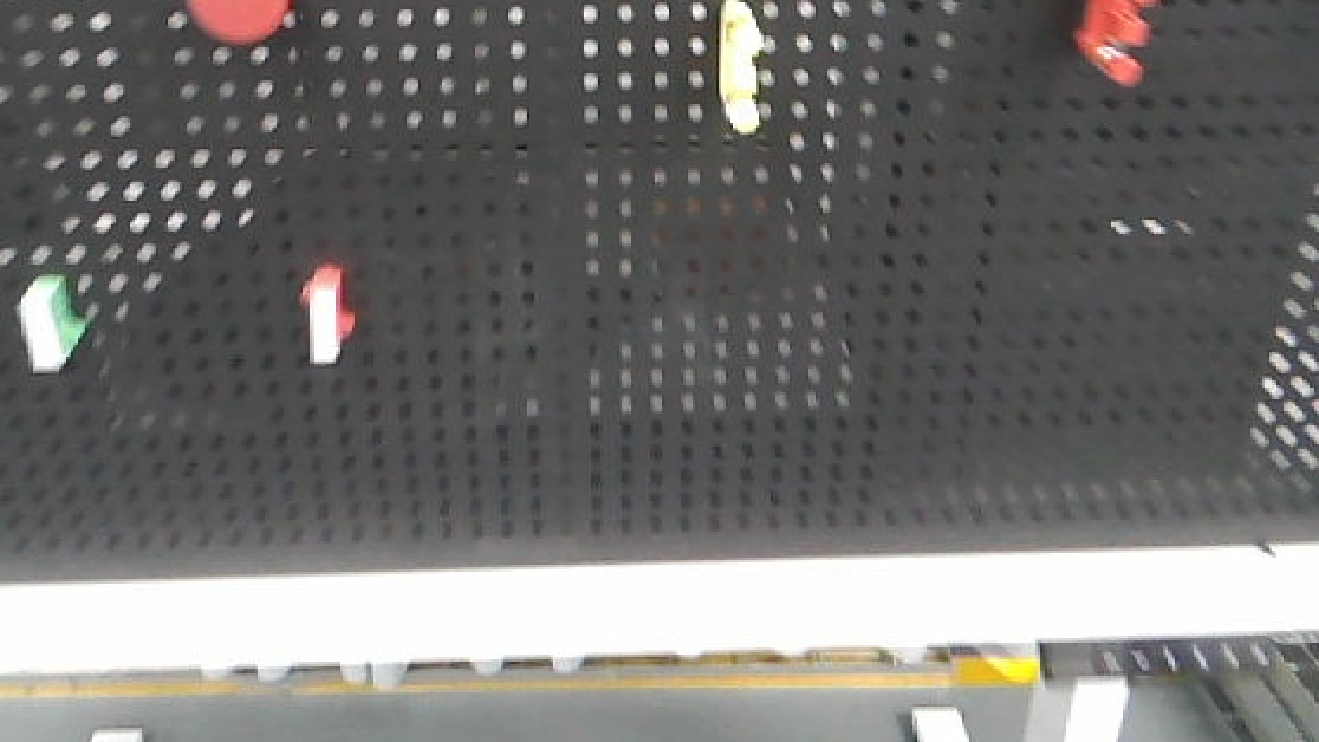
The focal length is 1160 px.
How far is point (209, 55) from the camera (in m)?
0.51
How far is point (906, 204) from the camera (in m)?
0.56
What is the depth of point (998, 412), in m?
0.61
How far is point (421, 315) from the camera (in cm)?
57.2
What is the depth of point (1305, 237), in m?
0.57
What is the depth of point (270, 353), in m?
0.58
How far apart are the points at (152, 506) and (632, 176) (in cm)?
31.7
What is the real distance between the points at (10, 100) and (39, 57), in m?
0.02
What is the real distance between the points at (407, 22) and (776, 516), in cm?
33.5
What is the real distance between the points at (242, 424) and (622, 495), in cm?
20.3
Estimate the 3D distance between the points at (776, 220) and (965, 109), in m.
0.10
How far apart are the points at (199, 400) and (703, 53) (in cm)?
30.9
